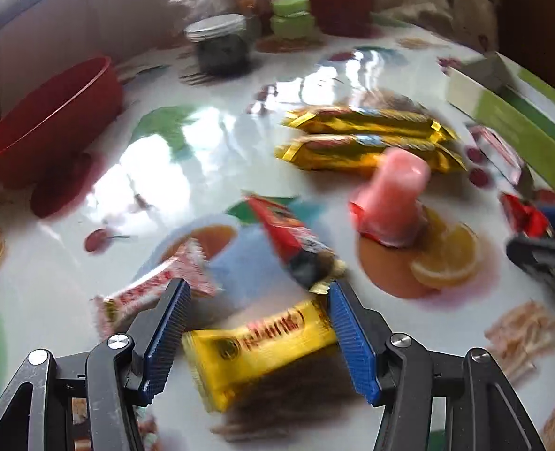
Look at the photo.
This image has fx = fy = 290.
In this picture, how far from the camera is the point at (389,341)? Somewhere near 7.7 centimeters.
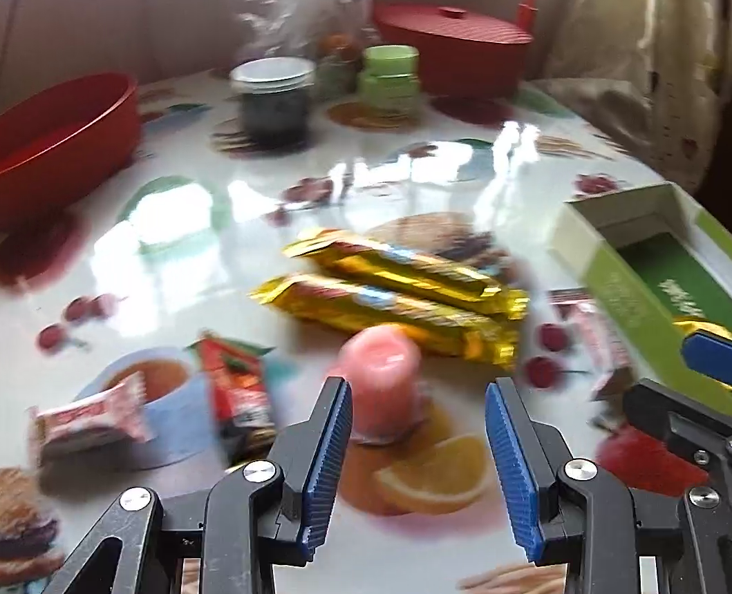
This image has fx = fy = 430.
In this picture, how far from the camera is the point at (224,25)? Somewhere near 46.5 centimeters.
